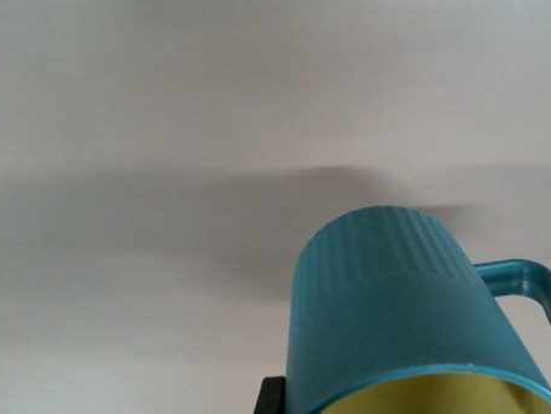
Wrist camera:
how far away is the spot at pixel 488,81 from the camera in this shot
The camera is 21.4 cm from the spot at pixel 488,81.
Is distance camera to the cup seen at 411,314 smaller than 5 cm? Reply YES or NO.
NO
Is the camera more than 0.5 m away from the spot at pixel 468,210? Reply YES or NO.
NO
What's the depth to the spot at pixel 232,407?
Around 34.3 cm.
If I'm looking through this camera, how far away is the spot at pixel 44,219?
It's 28.3 cm away.
